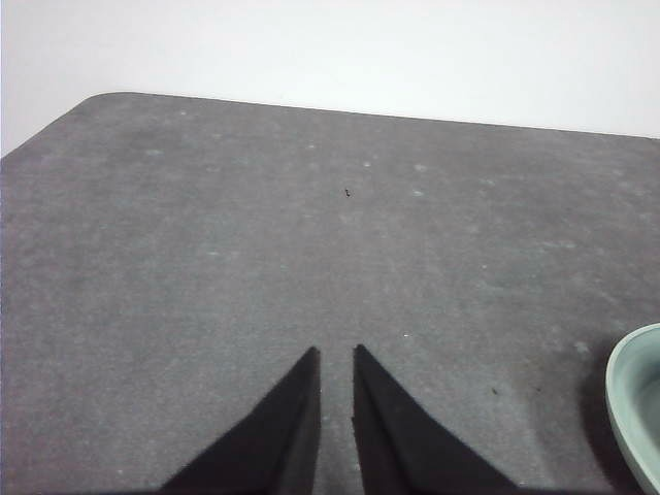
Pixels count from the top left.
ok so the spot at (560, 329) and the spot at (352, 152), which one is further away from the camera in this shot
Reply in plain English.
I think the spot at (352, 152).
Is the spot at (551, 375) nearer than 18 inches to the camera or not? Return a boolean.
True
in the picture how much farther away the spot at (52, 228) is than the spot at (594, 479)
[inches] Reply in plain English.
Around 5.4 inches deeper.
